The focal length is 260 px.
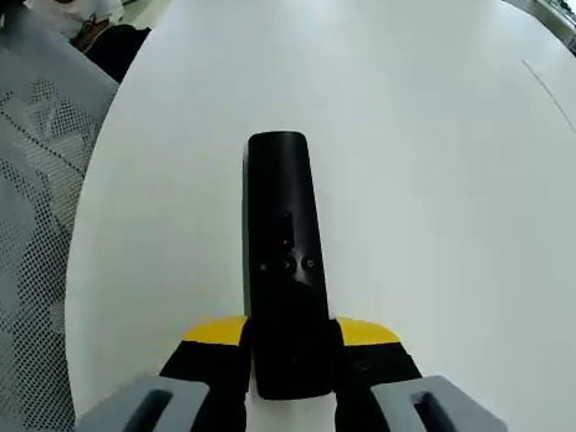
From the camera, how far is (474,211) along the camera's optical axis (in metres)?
0.145

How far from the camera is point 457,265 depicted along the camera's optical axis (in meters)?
0.133

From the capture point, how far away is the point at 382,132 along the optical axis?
0.173m

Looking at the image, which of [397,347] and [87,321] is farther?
[87,321]

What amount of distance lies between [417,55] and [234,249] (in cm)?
26.1

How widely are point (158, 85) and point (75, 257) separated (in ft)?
0.576

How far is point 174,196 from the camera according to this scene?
16.1 centimetres

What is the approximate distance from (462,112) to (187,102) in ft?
0.791

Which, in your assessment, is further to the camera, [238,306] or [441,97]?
[441,97]

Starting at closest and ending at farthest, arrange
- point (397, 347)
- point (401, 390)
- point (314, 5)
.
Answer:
point (401, 390)
point (397, 347)
point (314, 5)

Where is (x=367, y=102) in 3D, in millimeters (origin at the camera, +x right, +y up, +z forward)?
(63, 88, 186)

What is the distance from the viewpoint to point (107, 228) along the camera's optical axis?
154 mm

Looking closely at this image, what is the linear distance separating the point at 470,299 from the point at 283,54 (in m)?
0.254

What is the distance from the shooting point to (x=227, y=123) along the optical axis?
18.3 centimetres

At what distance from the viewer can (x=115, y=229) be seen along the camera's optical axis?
6.06 inches

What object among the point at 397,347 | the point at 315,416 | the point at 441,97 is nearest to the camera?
the point at 397,347

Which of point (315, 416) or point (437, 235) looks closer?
point (315, 416)

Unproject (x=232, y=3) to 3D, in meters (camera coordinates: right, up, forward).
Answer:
(-0.086, 0.315, 0.289)

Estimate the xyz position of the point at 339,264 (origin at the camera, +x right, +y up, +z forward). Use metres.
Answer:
(0.028, -0.027, 0.139)

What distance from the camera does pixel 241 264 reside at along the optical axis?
142mm

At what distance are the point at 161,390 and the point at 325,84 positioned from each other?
0.222 metres

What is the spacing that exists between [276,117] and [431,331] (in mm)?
174

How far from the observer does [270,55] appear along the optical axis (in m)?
0.217
